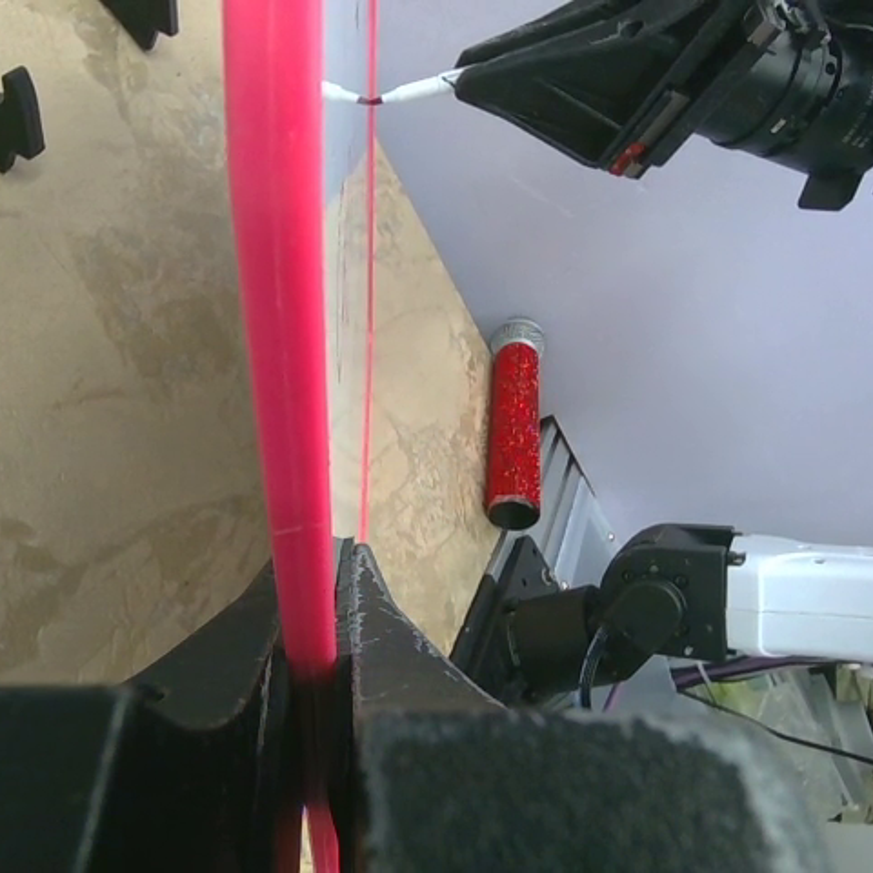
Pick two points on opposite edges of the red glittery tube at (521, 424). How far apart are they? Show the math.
Physical size ≈ 4.0 cm
Opposite edges: (490, 424), (540, 424)
Size in the image = 540 - 490 = 50 px
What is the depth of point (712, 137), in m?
0.340
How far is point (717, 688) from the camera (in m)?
0.739
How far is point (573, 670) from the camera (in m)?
0.428
